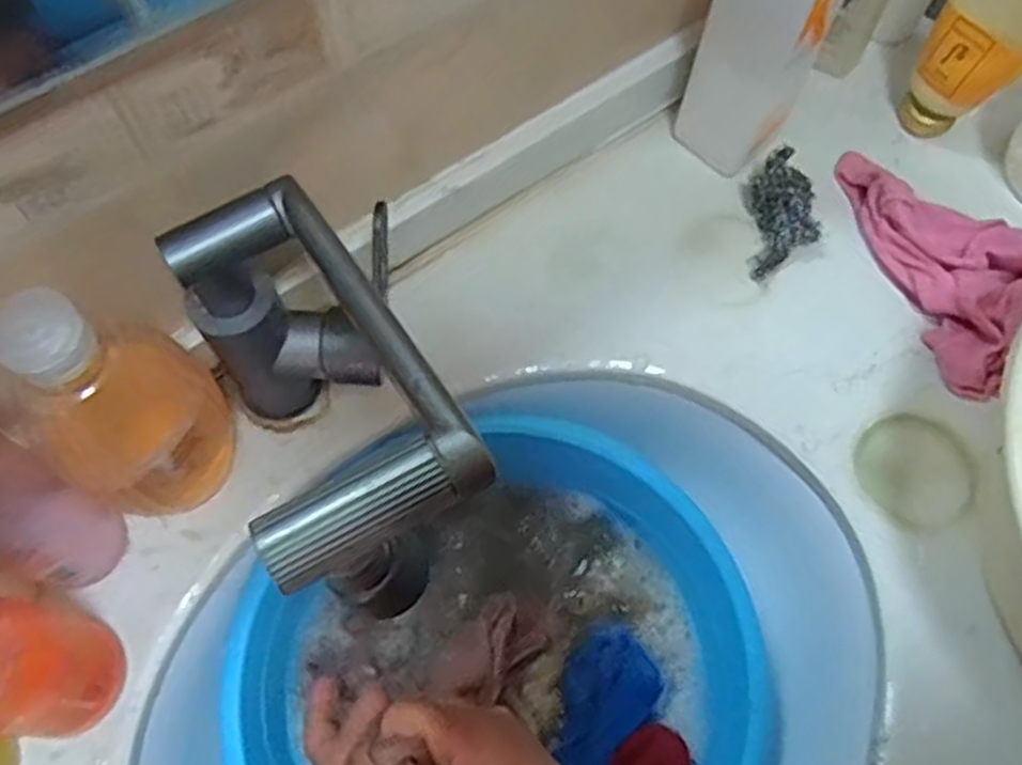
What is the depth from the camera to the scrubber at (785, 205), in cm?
56.0
